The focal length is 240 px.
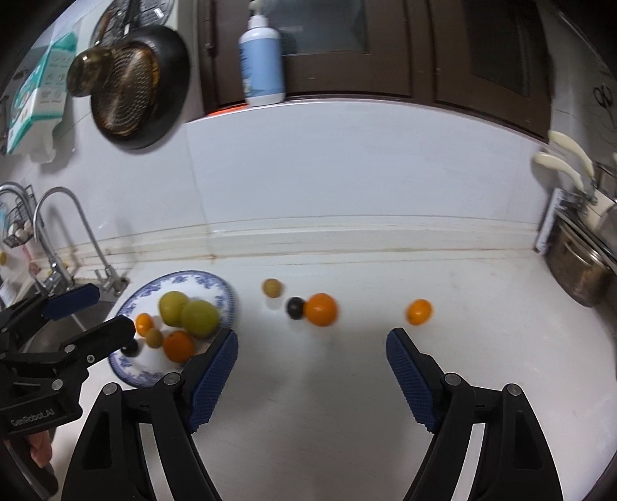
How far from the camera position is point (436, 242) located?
1.269 ft

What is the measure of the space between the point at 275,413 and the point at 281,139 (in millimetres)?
343

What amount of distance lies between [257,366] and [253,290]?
129 mm

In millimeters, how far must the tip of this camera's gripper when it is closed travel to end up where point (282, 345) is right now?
153

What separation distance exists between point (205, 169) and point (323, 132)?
19.3 centimetres

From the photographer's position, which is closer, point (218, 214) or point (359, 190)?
point (359, 190)

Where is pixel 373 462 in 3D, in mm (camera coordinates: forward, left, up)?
(152, -55, -176)

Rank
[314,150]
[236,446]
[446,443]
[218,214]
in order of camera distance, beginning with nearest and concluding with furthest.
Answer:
[446,443] → [236,446] → [314,150] → [218,214]

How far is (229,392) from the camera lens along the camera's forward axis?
217mm

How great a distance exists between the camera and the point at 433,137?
0.949ft

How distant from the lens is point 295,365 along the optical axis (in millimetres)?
245

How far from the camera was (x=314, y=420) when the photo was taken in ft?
0.633

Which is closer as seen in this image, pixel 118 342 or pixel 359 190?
pixel 118 342

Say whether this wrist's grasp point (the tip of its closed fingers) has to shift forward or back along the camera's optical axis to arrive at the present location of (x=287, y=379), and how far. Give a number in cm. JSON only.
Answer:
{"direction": "forward", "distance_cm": 10.1}

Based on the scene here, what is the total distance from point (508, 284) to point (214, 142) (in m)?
0.539

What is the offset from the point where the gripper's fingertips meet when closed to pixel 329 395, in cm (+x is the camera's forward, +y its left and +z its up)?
(8.5, -1.7, -9.5)

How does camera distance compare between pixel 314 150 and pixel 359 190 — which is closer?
pixel 314 150

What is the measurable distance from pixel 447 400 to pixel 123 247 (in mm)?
593

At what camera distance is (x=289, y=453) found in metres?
0.165

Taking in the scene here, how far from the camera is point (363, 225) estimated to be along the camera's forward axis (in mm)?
385

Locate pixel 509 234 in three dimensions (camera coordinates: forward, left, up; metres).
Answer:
(0.368, -0.414, 0.063)

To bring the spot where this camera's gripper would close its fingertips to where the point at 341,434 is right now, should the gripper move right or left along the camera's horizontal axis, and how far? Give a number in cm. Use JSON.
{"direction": "right", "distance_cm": 2.6}

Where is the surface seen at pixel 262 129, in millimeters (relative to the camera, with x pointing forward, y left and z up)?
(296, 71, 194)

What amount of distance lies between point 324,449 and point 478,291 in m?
0.314

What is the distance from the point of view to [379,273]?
14.13 inches

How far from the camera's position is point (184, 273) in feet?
1.195

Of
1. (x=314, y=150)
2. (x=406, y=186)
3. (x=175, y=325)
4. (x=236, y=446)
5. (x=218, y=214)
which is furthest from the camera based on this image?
(x=218, y=214)
